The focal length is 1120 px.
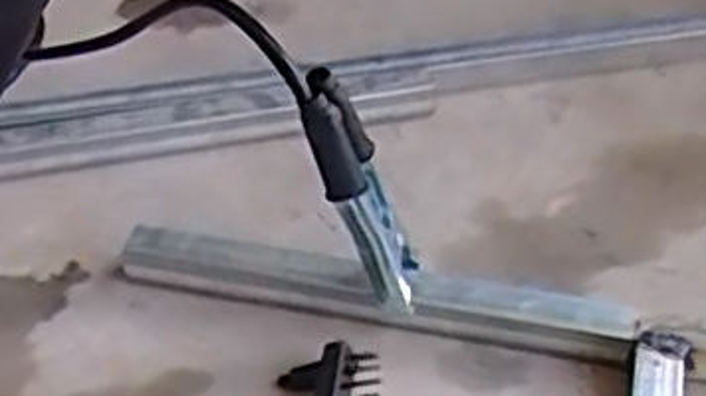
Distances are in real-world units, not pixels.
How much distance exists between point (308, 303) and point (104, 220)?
170mm

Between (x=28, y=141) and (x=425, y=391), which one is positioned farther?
(x=28, y=141)

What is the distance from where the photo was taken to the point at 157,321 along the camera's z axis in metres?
0.656

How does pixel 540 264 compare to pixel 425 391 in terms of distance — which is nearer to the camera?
pixel 425 391

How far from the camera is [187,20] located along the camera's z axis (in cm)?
89.7

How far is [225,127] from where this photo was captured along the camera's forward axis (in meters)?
0.762

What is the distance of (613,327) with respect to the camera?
612 mm

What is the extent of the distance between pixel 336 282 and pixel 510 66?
0.271 m

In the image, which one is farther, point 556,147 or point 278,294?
point 556,147

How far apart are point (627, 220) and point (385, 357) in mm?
197

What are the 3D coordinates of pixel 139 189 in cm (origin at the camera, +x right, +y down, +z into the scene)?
(-14.2, -0.6, 74.8)

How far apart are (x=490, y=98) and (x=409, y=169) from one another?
0.088 meters

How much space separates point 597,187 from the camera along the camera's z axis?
736 millimetres

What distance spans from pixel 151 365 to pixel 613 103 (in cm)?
38.7

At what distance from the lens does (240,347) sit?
2.100ft

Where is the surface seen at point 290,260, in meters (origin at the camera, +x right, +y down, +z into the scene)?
(-0.036, 0.036, 0.651)

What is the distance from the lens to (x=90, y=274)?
2.239 feet

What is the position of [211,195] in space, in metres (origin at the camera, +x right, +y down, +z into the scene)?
(-0.094, -0.002, 0.743)

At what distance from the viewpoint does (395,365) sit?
61.9 centimetres

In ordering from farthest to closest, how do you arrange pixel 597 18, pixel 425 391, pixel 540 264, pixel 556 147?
pixel 597 18 → pixel 556 147 → pixel 540 264 → pixel 425 391

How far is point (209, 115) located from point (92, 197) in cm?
9.5

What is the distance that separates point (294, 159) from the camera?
0.747 metres

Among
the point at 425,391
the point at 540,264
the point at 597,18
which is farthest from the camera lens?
the point at 597,18
